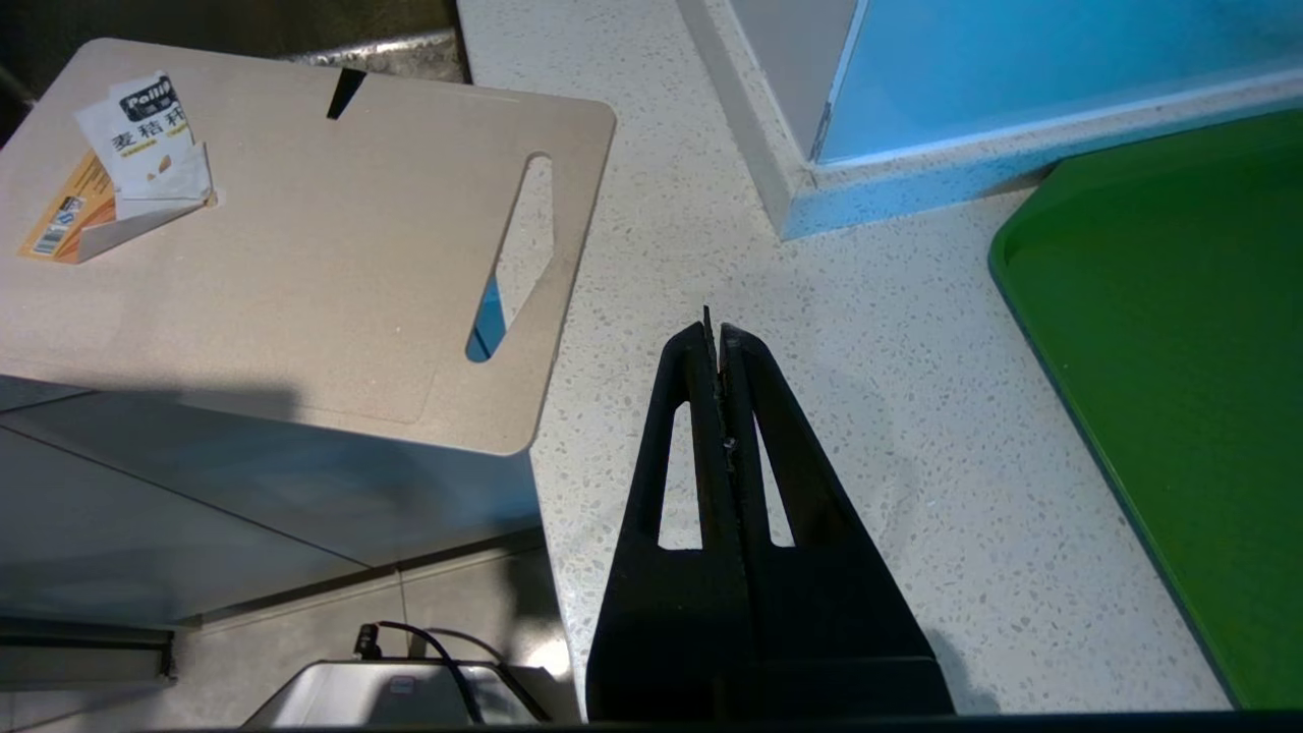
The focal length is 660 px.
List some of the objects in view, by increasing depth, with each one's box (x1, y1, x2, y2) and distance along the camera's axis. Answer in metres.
1. beige cutting board: [0, 40, 615, 454]; 0.381 m
2. green tray: [989, 111, 1303, 709]; 0.390 m

